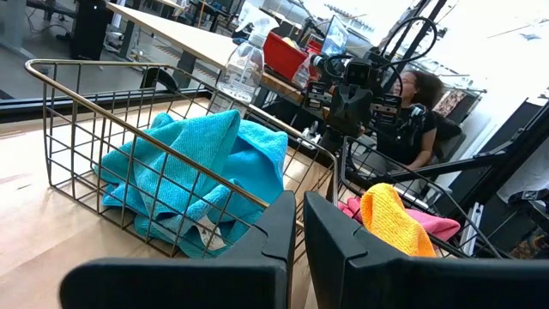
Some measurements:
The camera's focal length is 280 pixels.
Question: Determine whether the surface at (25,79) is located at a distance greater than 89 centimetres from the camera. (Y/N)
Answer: Y

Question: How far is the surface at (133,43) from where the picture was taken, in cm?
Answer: 361.6 centimetres

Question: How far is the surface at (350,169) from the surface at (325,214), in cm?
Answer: 68.1 centimetres

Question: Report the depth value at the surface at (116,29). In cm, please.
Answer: 346.5 centimetres

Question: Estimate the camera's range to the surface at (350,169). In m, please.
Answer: 0.738 metres

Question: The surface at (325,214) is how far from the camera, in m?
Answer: 0.082 metres

